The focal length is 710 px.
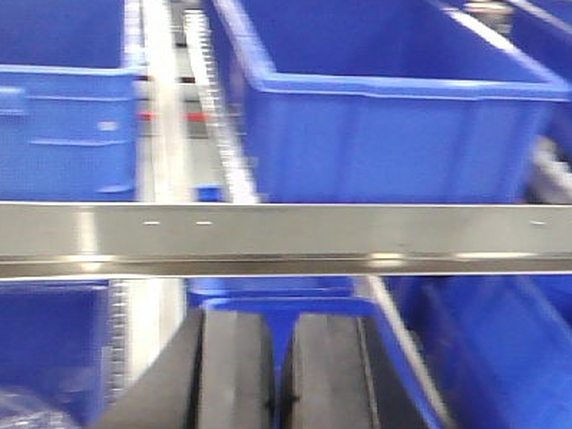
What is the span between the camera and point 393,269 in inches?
34.43

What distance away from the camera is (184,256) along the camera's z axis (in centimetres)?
81.2

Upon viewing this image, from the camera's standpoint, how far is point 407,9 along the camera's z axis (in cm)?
119.9

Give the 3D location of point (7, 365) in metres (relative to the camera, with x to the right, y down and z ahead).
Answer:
(-0.476, 0.258, 1.211)

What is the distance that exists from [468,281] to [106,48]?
0.715m

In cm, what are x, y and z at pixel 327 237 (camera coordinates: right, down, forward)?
(4.8, 2.7, 83.7)

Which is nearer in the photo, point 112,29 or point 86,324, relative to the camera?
point 112,29

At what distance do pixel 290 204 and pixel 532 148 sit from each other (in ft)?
0.932

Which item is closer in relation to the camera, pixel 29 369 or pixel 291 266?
pixel 291 266

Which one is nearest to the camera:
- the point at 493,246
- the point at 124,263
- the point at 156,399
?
the point at 156,399

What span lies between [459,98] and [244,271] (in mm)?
313

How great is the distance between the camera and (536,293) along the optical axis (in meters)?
1.080

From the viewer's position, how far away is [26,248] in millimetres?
771

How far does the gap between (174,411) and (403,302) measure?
1384 millimetres

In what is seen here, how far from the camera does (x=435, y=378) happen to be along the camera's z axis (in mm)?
1342

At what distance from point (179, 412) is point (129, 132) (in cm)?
67.6

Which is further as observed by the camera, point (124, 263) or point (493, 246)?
point (493, 246)

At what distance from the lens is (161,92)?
3.453ft

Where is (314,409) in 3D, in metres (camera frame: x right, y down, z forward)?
(0.004, 0.025, 0.090)

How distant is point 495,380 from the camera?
1128 mm

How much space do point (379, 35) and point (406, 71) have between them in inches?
3.10

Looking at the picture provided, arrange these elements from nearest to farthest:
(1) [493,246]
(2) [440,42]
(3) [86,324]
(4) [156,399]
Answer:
(4) [156,399]
(1) [493,246]
(2) [440,42]
(3) [86,324]

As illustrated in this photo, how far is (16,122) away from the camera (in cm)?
70.1
